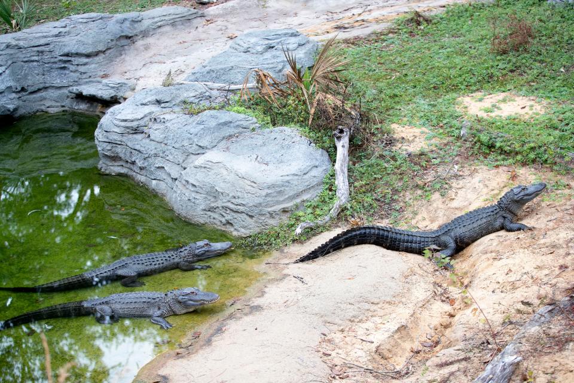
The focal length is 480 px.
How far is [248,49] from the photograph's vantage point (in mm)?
9977

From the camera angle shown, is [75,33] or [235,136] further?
[75,33]

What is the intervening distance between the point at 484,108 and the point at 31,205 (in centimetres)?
734

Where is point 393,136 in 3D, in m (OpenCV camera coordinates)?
(1.66, -0.85, 7.46)

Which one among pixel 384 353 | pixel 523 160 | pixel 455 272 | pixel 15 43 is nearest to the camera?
pixel 384 353

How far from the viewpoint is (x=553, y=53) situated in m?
8.67

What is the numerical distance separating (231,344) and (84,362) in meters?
1.47

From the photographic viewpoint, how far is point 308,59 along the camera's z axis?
9750 millimetres

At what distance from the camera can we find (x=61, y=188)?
8.14 metres

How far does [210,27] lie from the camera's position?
12969 millimetres

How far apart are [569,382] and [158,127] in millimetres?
6818

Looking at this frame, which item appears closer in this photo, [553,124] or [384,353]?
[384,353]

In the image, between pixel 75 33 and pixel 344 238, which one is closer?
pixel 344 238

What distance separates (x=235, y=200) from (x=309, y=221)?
1066 millimetres

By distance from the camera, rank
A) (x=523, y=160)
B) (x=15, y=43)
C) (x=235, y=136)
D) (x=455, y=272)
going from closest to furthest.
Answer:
(x=455, y=272)
(x=523, y=160)
(x=235, y=136)
(x=15, y=43)

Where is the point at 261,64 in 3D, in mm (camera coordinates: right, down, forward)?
(-497, -2472, 9383)

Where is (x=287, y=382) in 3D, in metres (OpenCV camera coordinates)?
(0.00, 1.46, 3.67)

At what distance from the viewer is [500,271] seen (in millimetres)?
4551

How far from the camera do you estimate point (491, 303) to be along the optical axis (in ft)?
13.5

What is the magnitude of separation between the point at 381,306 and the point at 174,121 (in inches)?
194

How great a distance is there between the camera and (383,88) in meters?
8.83

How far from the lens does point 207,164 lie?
23.0 feet

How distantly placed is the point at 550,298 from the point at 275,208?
11.5 ft
